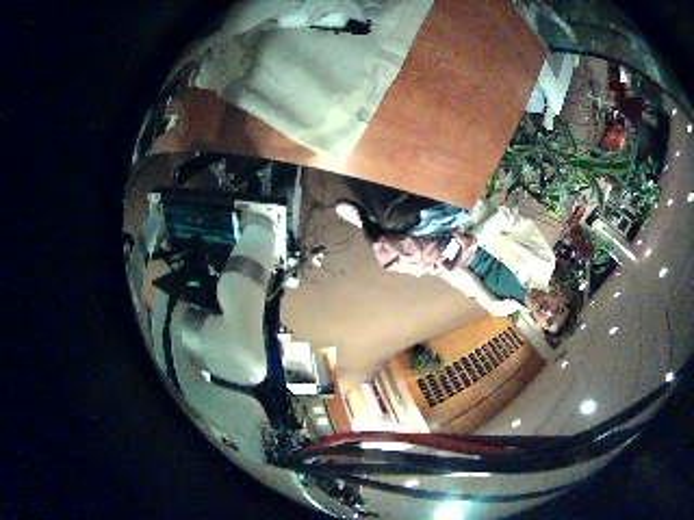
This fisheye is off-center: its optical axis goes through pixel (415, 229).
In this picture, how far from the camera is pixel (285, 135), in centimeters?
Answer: 19.3 cm
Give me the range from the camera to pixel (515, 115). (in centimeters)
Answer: 33.7 cm
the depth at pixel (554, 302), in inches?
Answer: 22.1 in
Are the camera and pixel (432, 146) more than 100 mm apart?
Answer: Yes
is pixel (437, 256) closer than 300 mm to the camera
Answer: No
